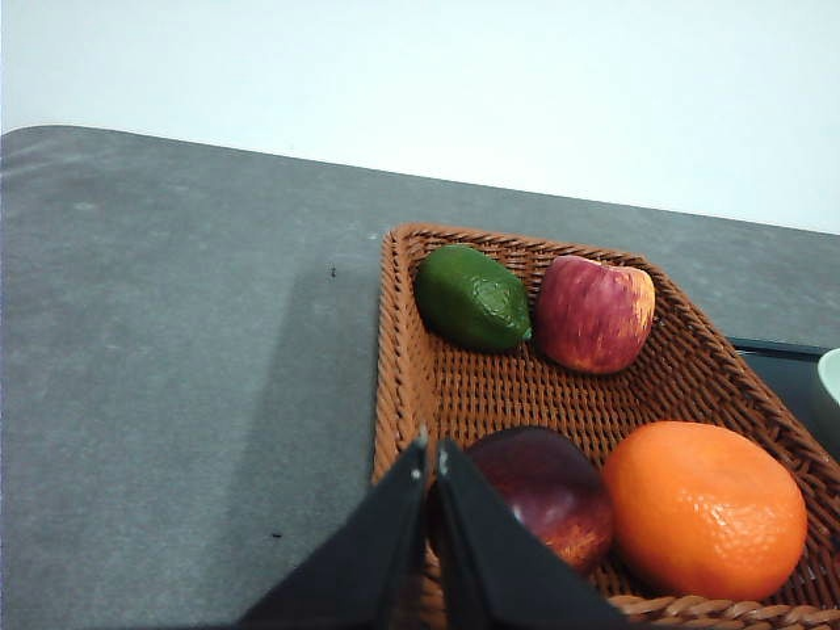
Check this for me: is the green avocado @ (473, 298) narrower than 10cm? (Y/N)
Y
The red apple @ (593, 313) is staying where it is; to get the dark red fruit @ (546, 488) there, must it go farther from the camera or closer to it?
farther
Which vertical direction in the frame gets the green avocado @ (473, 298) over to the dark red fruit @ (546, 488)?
down
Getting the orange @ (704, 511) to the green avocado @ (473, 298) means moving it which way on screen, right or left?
left
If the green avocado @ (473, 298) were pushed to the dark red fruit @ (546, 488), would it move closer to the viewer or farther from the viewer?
closer
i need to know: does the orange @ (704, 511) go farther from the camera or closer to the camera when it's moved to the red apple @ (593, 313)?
farther
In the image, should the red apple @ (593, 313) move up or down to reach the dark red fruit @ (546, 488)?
down
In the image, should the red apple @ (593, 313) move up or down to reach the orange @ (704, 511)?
down
